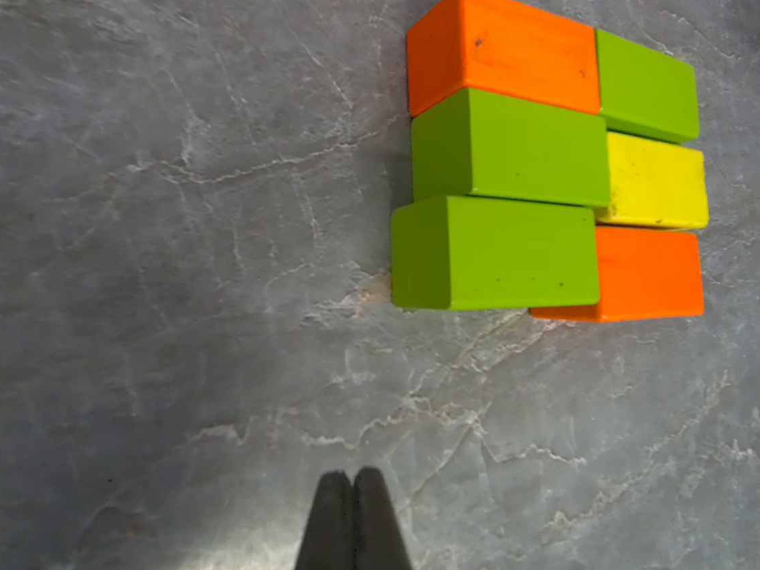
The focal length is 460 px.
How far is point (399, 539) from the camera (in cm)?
7.5
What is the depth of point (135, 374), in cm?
11.4
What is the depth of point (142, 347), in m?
0.115
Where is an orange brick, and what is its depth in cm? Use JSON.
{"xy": [488, 44], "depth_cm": 13.6}
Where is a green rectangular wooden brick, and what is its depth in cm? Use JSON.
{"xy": [646, 81], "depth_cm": 16.9}
